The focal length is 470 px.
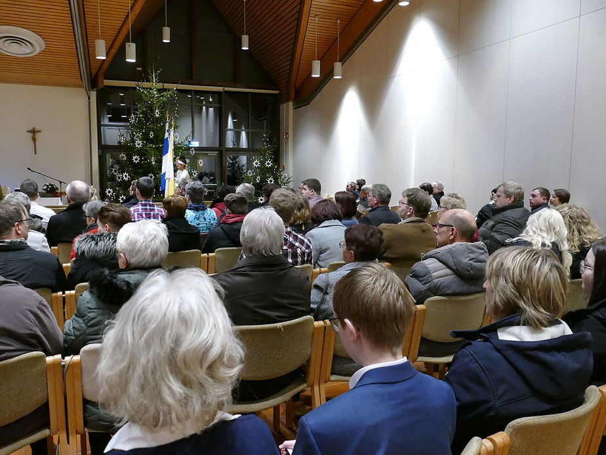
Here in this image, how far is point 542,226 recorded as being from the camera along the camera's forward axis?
3.69 metres

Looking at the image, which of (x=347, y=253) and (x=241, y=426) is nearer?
(x=241, y=426)

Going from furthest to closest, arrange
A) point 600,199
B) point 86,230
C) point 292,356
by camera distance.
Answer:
point 600,199 > point 86,230 > point 292,356

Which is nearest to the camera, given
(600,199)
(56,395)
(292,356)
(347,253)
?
(56,395)

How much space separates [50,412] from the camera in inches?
76.7

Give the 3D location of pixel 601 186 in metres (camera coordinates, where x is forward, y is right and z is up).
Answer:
(5.95, 3.81, 0.53)

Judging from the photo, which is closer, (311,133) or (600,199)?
(600,199)

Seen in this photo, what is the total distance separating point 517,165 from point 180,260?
5.63 m

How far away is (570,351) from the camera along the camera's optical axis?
5.03 ft

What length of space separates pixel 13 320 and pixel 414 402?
1.63 m

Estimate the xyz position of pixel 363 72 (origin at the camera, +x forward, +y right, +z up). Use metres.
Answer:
(11.73, 1.53, 3.90)

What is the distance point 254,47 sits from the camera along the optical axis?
14047 millimetres

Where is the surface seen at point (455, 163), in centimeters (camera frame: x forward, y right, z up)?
(877, 287, 120)

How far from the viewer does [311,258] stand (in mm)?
3947

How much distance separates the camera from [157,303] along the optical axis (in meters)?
1.05

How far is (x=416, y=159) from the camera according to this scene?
32.5ft

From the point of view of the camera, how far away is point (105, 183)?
13250 mm

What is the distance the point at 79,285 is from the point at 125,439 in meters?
2.05

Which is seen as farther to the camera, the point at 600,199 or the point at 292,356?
the point at 600,199

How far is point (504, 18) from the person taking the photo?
7.60 m

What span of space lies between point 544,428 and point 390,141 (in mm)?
9861

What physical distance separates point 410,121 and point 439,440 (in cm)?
949

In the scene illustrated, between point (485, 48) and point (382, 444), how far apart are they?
828 centimetres
